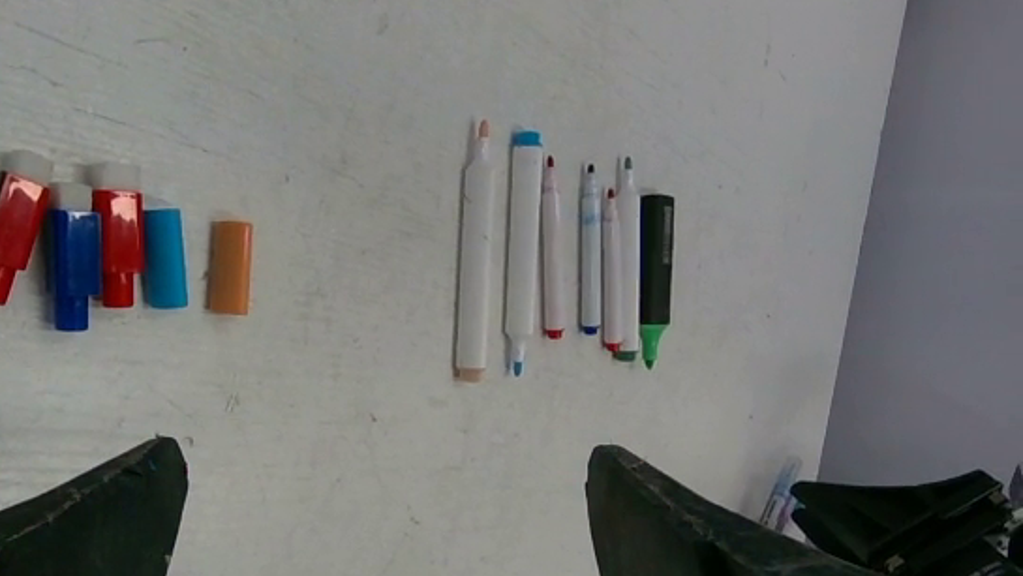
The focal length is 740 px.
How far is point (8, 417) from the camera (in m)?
0.208
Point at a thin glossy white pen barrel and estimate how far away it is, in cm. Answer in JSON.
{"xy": [479, 173], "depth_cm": 31.2}
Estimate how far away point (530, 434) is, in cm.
37.8
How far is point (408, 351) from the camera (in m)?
0.310
